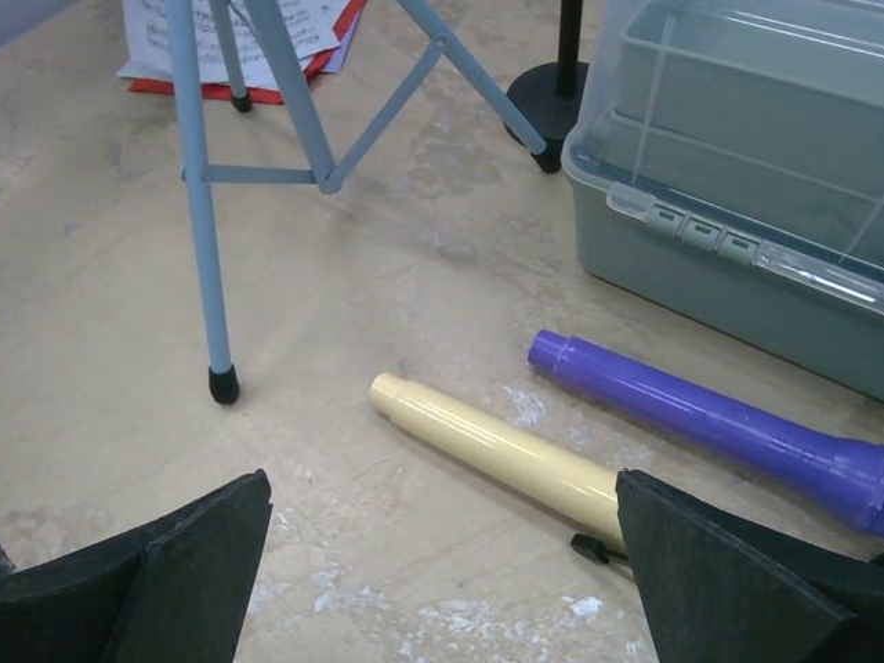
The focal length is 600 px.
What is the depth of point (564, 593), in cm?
33.3
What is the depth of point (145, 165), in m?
0.56
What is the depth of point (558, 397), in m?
0.39
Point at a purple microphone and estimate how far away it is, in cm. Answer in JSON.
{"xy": [877, 489], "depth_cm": 30.2}
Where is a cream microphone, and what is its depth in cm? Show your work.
Pixel: (549, 473)
Edges: (491, 477), (518, 430)
Size in pixels = √((518 − 491)² + (477 − 430)²) = 54 px
Physical size ≈ 3.1 cm
Depth = focal length × physical size / size in pixels = 600 × 3.1 / 54 = 34.4 cm
